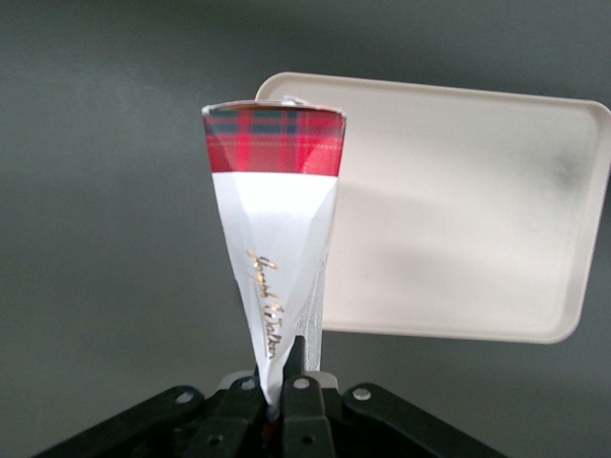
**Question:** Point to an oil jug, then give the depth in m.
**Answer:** Not in frame

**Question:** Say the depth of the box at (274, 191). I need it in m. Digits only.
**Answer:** 0.118

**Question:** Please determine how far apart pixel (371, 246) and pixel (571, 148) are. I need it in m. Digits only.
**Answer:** 0.238

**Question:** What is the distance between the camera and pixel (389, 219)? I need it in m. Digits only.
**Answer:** 0.402

